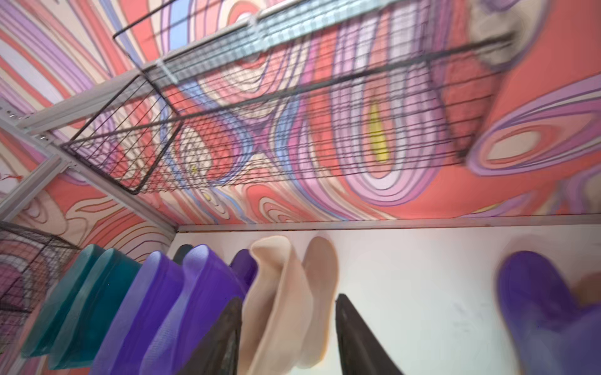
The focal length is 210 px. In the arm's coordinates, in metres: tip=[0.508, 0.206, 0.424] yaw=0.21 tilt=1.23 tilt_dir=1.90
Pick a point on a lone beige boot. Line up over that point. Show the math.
Lone beige boot: at (276, 292)
Where the gripper would land: (364, 372)
Offset right in the image ≈ -0.073 m
Offset up in the image ≈ 0.057 m
Image right, in the arm's axes = (cos(yaw), sin(yaw)) = (cos(0.21), sin(0.21)) = (0.978, 0.208)
Image up, in the arm's axes = (-sin(yaw), cos(yaw)) = (-0.208, 0.978)
Move = offset right × image right + offset up × image up = -0.073 × (0.978, 0.208) + 0.057 × (-0.208, 0.978) = (-0.083, 0.041) m
Goal = tip + move = (0.508, 0.206) + (-0.083, 0.041) = (0.425, 0.247) m
Distance to move = √((-0.083)² + 0.041²) = 0.093 m
Lined up to begin with (within 0.02 m)? 0.093 ≥ 0.02, so no
